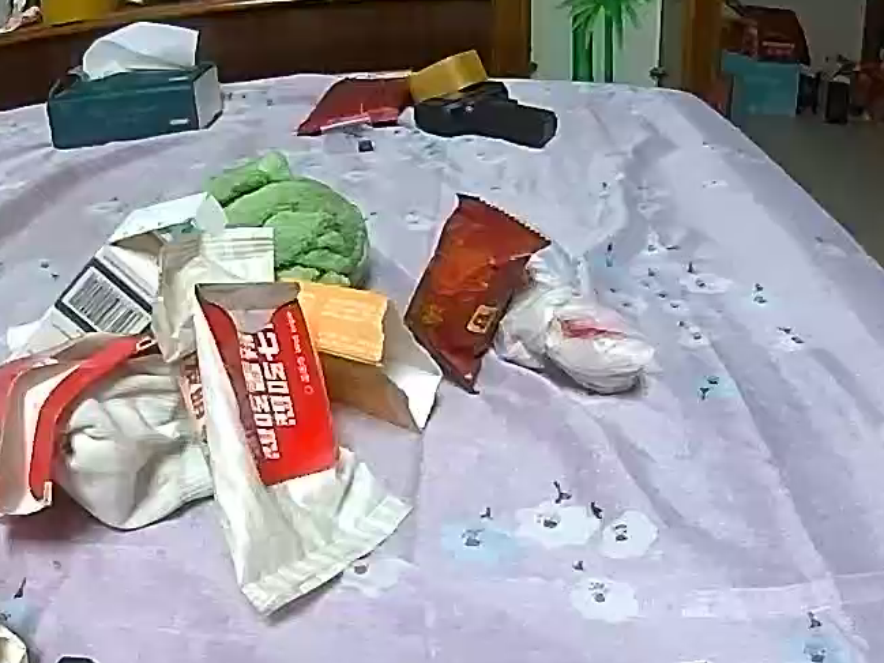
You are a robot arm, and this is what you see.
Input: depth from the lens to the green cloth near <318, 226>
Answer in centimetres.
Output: About 36.2 centimetres
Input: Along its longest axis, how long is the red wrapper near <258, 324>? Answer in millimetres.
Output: About 61 millimetres
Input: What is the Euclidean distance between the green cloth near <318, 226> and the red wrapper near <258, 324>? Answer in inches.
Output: About 5.0 inches
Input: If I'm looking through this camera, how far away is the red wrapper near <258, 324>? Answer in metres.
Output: About 0.251 metres
